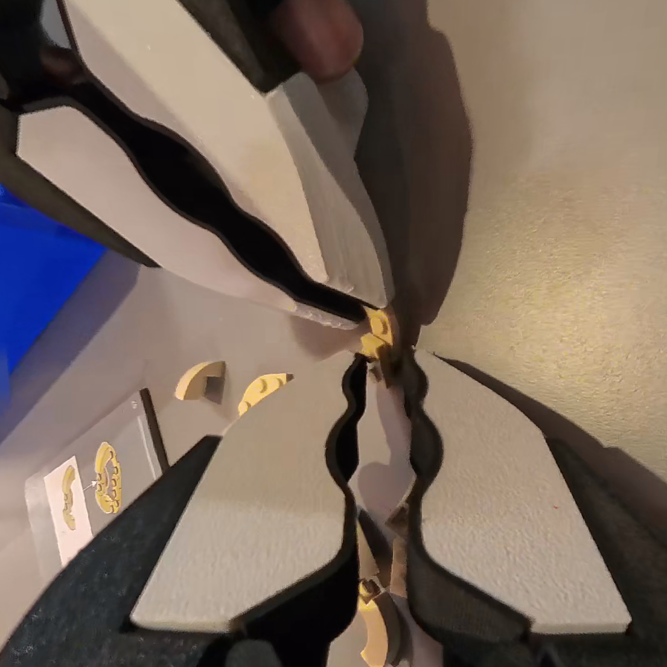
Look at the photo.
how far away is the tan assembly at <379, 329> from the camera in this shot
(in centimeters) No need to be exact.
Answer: 14 centimeters
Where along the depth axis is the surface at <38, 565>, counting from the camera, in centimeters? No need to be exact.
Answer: 28 centimeters
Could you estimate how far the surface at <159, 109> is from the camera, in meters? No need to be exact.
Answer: 0.11 meters
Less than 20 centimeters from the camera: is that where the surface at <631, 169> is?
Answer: yep
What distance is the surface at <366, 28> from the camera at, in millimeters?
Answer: 170 millimeters
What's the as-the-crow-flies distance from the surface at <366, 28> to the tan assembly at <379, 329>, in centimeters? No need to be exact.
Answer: 10 centimeters
